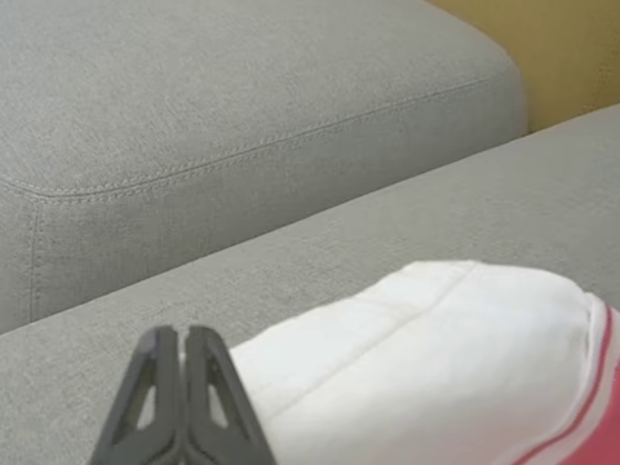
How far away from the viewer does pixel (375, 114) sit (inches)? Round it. About 22 in
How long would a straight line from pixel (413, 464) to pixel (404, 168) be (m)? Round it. About 0.45 m
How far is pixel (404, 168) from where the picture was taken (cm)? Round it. About 58 cm
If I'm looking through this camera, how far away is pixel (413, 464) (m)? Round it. About 0.15 m
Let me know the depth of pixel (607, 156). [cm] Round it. About 46 cm
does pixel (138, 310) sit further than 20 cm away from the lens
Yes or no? Yes
